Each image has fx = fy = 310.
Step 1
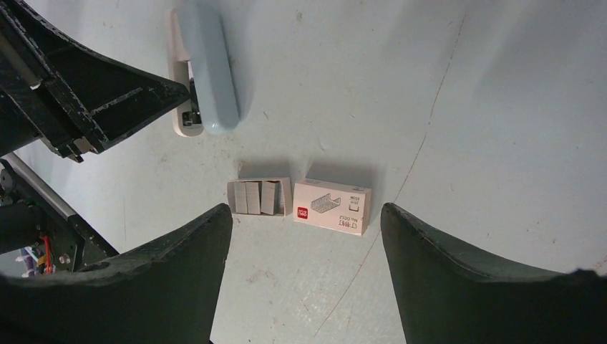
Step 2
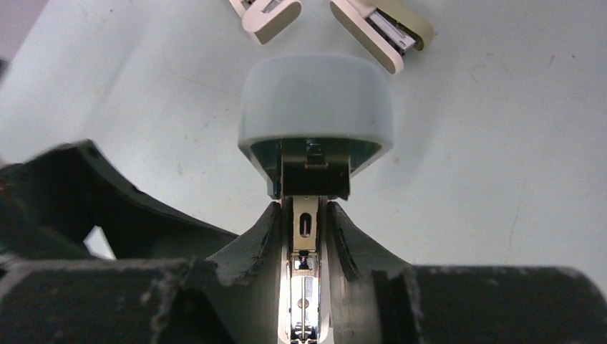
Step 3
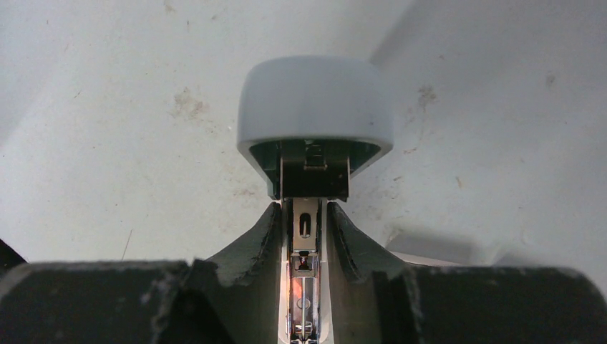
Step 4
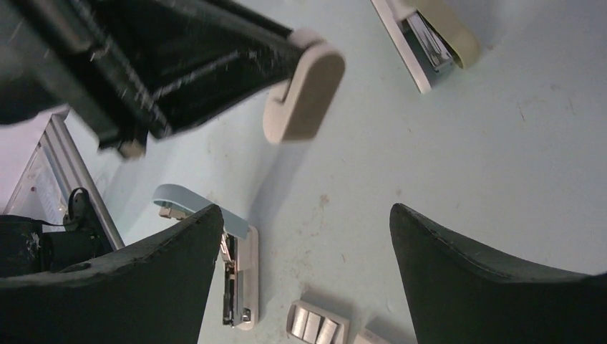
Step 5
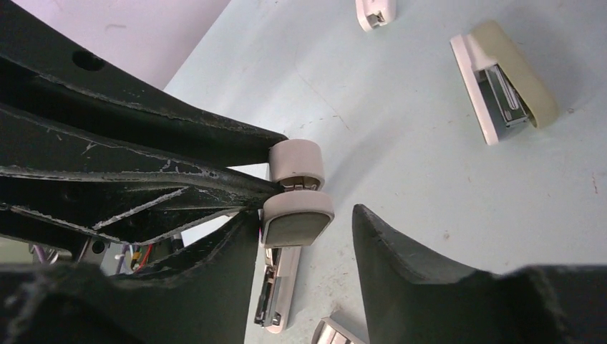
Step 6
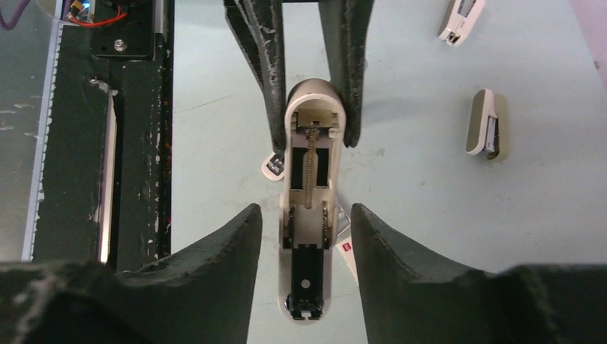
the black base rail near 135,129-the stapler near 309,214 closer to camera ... the stapler
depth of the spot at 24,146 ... 13.3 inches
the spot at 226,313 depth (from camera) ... 3.3 inches
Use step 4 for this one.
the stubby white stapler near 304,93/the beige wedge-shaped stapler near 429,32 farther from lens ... the beige wedge-shaped stapler
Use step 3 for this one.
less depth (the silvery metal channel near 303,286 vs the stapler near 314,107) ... the stapler
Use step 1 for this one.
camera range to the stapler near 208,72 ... 9.6 inches
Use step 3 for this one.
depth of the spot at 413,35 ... 7.1 inches
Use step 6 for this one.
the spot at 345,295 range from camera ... 14.1 inches
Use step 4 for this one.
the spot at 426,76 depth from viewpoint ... 9.8 inches
